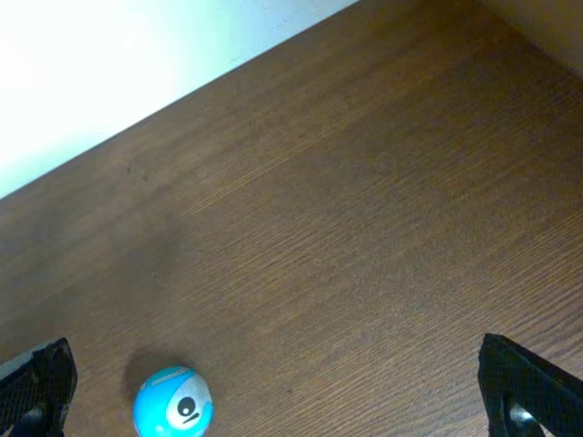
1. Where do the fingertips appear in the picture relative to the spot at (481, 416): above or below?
above
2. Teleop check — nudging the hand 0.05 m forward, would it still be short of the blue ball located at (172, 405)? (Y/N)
Y
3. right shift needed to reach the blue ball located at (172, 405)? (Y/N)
N
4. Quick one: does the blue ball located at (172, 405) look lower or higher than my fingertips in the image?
lower
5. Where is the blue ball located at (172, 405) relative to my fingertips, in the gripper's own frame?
0.067 m to the left, 0.169 m down and 0.127 m forward
